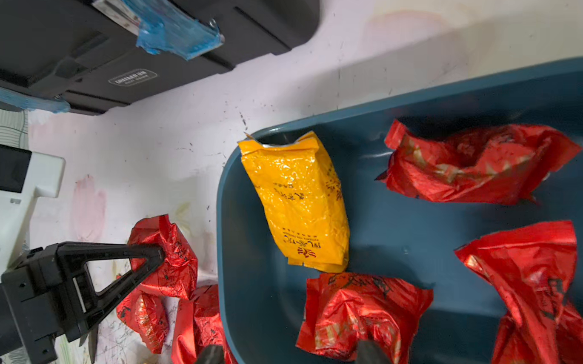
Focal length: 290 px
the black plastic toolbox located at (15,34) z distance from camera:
22 centimetres.
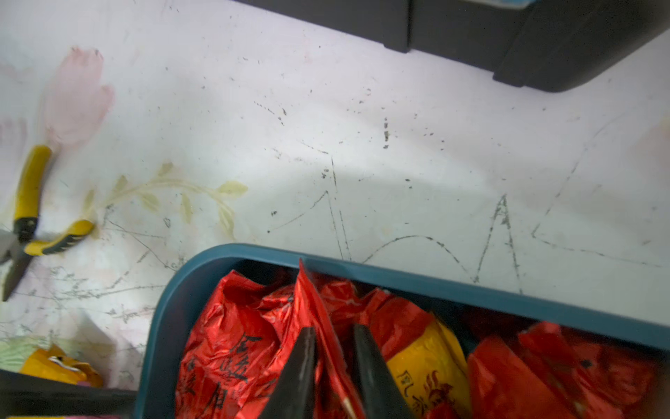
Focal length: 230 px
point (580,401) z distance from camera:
8 centimetres.
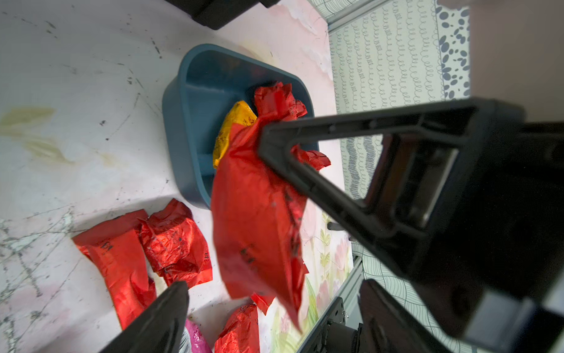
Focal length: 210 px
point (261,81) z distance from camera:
30 centimetres.
